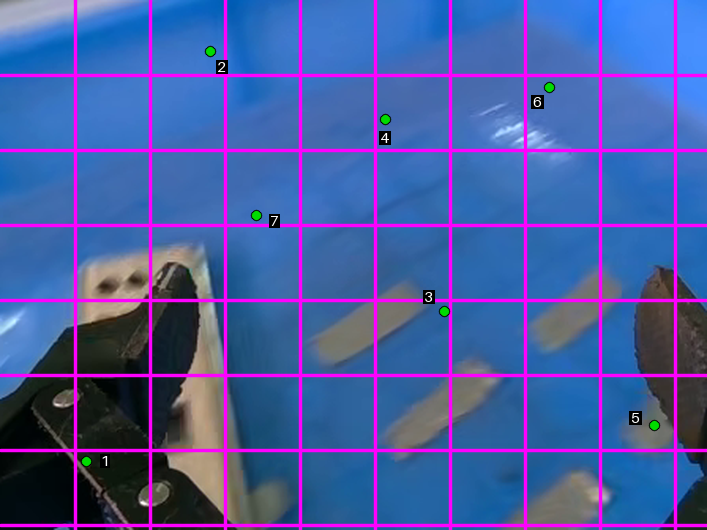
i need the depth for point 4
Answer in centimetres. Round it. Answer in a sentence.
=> The distance between the lens and point 4 is 37 cm.
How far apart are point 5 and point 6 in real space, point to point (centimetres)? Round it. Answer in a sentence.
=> In the real scene, point 5 and point 6 are separated by 22 cm, point to point.
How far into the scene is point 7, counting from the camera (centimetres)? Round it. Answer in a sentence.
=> Relative to the camera, point 7 sits at a depth of 33 cm.
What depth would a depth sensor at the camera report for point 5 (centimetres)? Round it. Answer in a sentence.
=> From the lens, point 5 is about 24 cm away.
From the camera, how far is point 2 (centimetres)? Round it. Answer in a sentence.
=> As far as I can tell, point 2 is 36 cm from the camera.
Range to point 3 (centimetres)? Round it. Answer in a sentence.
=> The depth of point 3 is 28 cm.
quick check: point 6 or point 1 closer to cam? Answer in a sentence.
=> In this photo, of point 6 and point 1, the one closer to the camera is point 1.
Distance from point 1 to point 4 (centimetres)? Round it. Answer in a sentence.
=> In the real scene, point 4 and point 1 are separated by 30 cm, point to point.
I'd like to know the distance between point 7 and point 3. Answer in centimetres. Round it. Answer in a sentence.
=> From point 7 to point 3 it is 10 cm.
